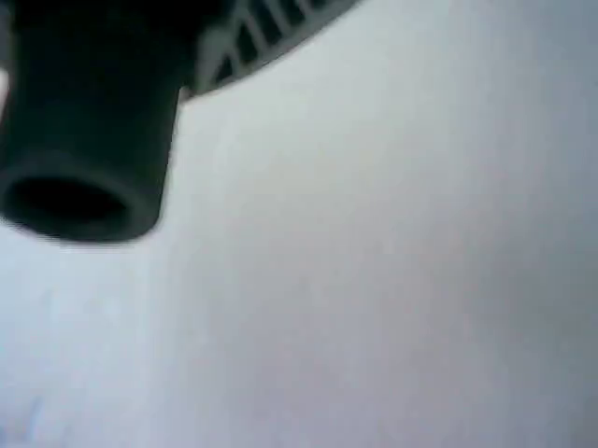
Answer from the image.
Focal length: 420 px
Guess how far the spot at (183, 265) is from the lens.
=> approximately 8.4 in
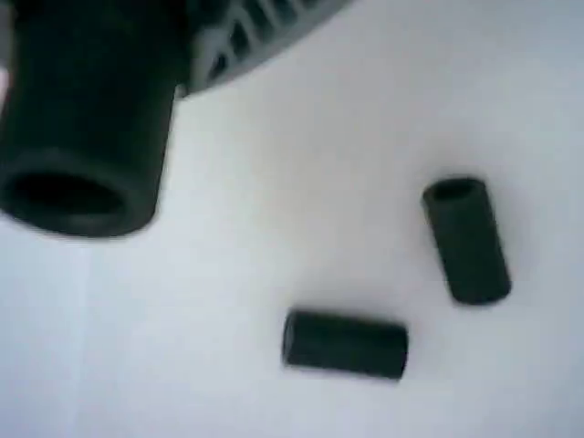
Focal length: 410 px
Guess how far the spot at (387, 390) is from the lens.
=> approximately 8.7 in
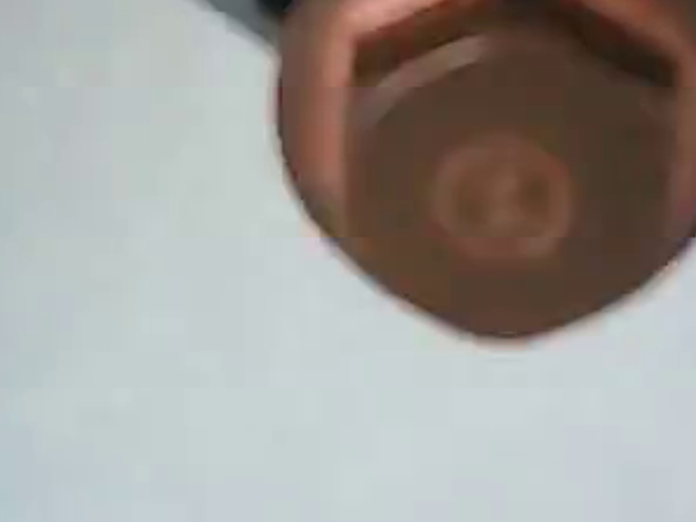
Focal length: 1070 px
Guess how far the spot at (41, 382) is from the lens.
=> approximately 12.6 in
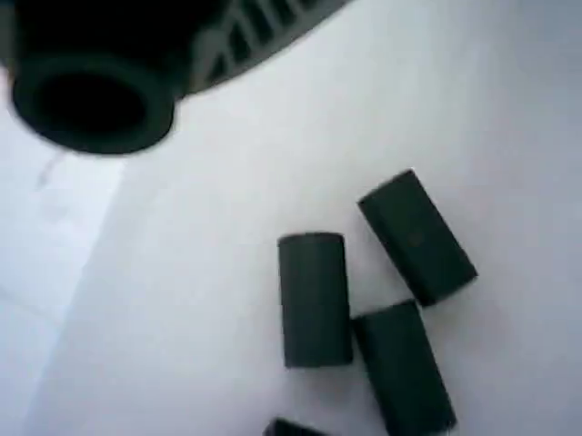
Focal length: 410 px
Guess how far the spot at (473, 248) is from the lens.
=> approximately 10.9 in
